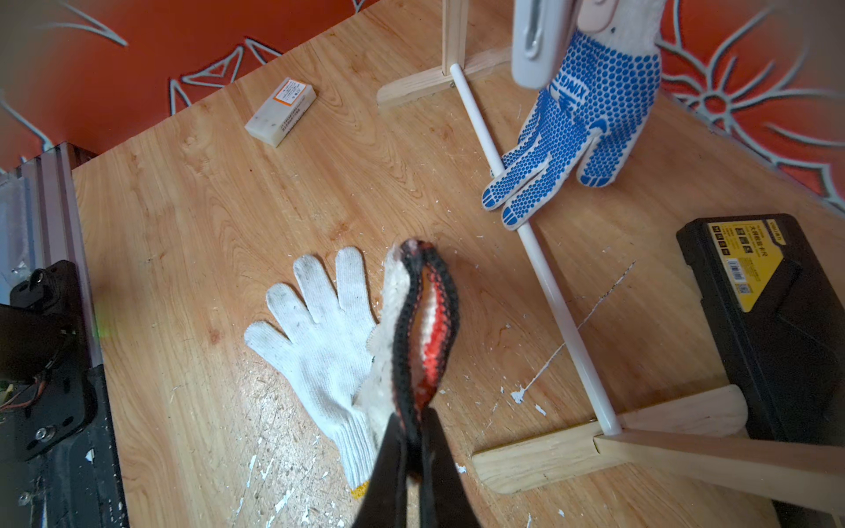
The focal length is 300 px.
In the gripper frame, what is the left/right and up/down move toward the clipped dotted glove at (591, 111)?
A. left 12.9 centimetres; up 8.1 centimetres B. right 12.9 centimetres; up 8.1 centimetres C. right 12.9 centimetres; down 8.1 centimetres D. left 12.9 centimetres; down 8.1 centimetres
B
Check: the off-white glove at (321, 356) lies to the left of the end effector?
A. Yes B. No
A
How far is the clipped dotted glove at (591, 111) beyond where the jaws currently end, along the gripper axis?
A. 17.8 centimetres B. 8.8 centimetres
A
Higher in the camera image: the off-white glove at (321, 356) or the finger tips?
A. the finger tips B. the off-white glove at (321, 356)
B
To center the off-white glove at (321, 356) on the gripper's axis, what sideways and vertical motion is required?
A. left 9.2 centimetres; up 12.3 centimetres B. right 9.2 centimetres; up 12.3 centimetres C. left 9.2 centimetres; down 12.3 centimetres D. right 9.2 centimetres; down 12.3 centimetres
C
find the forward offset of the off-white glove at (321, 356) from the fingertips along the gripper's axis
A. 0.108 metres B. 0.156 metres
B
